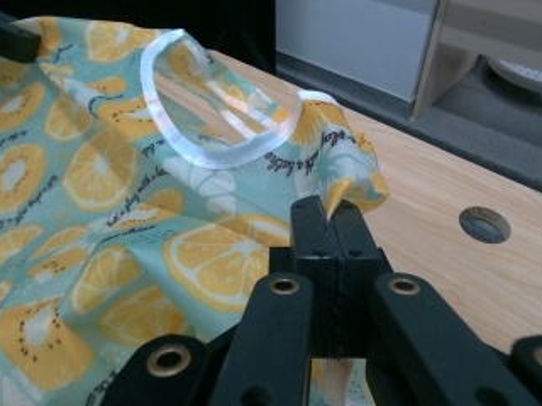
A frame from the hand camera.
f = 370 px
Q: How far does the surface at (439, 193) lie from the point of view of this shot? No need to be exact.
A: Looks like 392 mm.
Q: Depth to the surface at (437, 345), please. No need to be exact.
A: The camera is 53 mm from the surface at (437, 345).
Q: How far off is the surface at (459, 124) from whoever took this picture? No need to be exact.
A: 1418 mm.
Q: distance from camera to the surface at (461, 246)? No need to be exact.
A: It's 344 mm away.
